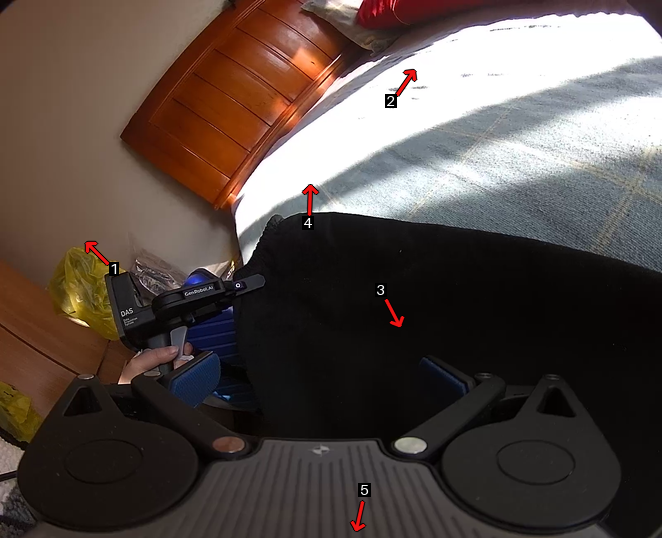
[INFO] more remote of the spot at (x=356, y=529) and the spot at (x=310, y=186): spot at (x=310, y=186)
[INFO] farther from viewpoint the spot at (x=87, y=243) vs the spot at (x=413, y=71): spot at (x=87, y=243)
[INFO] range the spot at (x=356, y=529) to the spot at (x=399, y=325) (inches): 7.7
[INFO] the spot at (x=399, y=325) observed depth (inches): 8.8
